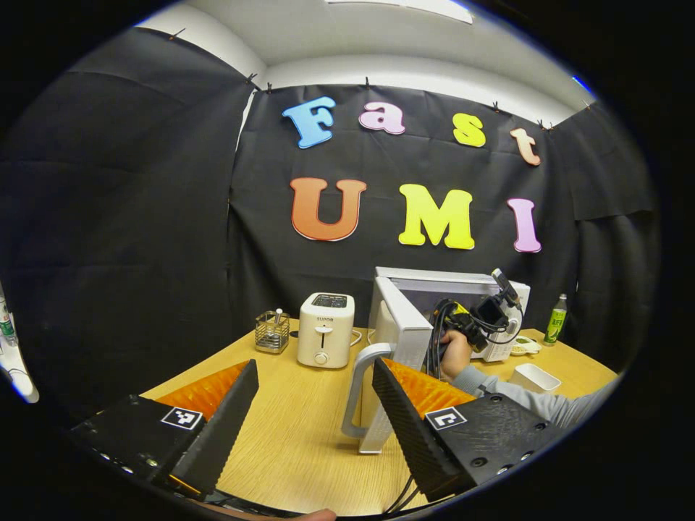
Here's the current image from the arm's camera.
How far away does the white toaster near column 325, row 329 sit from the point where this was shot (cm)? 45.8 centimetres
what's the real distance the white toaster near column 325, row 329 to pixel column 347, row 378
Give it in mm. 132 millimetres
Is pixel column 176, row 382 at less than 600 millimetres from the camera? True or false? true
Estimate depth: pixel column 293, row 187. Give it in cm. 90.1 centimetres
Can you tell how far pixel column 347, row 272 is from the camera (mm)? 905 millimetres
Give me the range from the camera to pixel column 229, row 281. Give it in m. 0.871 metres
